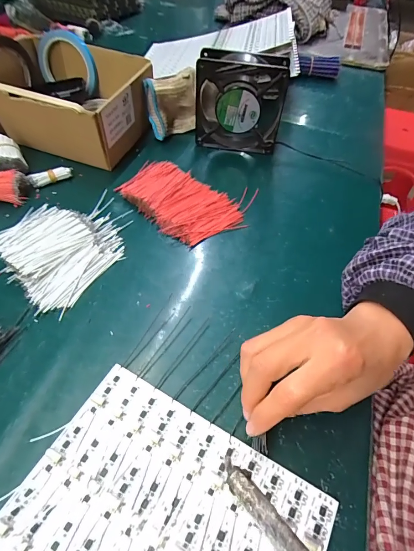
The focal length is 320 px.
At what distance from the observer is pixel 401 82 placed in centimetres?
137.9

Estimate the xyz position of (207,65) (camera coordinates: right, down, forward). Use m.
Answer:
(0.001, -0.262, 0.399)

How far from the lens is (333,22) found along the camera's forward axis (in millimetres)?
832

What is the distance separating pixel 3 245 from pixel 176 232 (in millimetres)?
182

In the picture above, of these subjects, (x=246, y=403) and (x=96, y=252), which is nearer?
(x=246, y=403)

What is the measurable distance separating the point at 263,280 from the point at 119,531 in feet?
0.791

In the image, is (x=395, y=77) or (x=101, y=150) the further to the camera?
(x=395, y=77)

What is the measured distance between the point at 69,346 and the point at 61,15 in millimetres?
883

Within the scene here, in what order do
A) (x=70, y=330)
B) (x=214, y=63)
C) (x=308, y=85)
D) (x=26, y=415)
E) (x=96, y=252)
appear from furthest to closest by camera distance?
(x=308, y=85)
(x=214, y=63)
(x=96, y=252)
(x=70, y=330)
(x=26, y=415)

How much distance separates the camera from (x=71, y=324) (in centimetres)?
30.3

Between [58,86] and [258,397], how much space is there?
526 mm

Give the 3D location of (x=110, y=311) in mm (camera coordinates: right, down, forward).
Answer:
(-94, 35, 314)

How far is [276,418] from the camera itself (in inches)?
8.45

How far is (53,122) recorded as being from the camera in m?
0.404

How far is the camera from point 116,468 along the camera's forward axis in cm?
23.2

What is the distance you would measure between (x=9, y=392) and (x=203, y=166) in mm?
364

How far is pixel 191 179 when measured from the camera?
0.423m

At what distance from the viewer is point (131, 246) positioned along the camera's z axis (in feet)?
1.197

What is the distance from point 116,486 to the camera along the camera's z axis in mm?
225

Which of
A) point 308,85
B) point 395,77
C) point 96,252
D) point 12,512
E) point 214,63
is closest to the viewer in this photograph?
point 12,512

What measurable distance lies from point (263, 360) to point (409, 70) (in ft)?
5.947

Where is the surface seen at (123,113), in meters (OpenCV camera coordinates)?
(-0.111, -0.215, 0.423)

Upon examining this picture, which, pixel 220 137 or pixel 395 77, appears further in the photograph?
pixel 395 77
